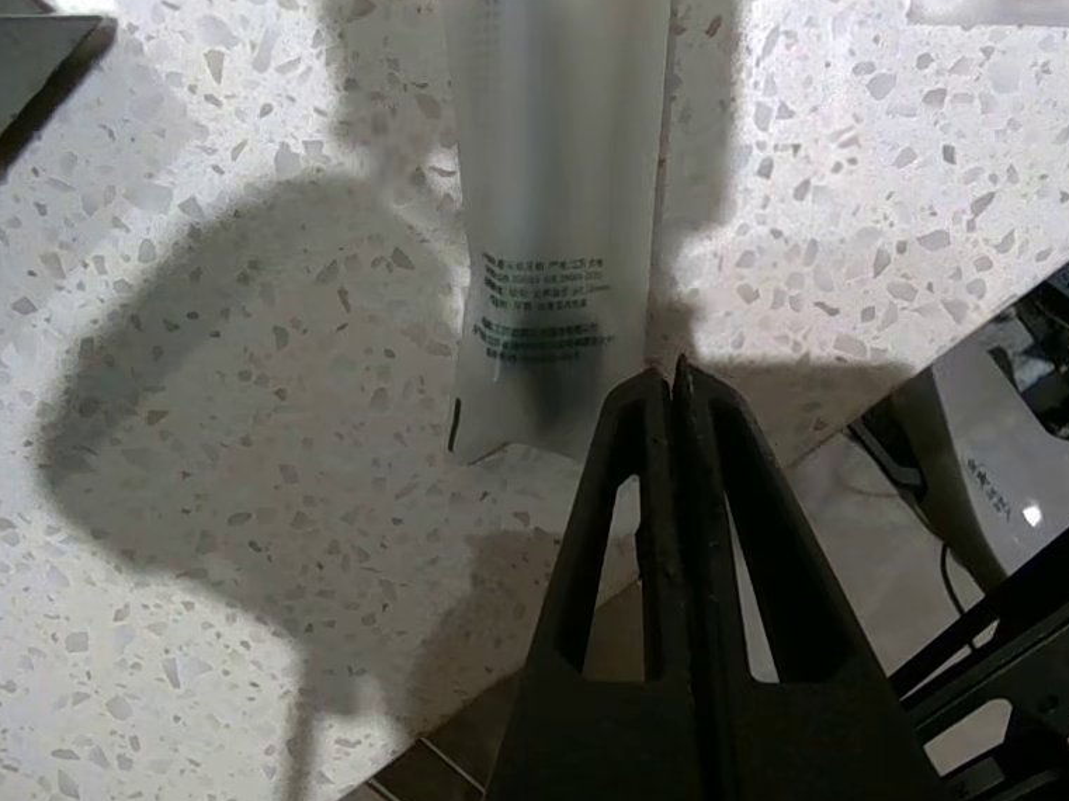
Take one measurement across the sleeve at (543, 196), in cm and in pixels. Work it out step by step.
Physical span ≈ 3.2 cm
Edge pixels: (461, 196), (656, 196)
Apparent span = 656 − 461 = 195 px
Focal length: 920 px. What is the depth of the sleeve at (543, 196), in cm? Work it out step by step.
Depth = focal length × physical span ÷ apparent span = 920 × 3.2 ÷ 195 = 15.1 cm
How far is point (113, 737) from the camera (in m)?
0.200
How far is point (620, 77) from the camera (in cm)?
14.2
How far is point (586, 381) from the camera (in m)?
0.155
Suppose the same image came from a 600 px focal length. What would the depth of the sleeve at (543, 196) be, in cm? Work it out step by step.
Depth = focal length × physical span ÷ apparent span = 600 × 3.2 ÷ 195 = 9.8 cm
